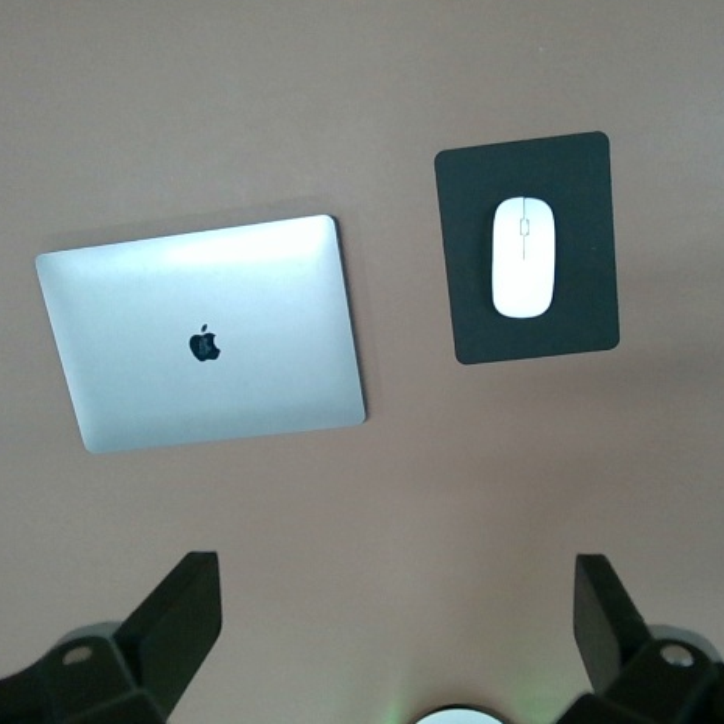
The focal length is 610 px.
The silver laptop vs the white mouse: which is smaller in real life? The white mouse.
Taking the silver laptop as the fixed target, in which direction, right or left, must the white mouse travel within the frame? Left.
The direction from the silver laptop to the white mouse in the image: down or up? Up.
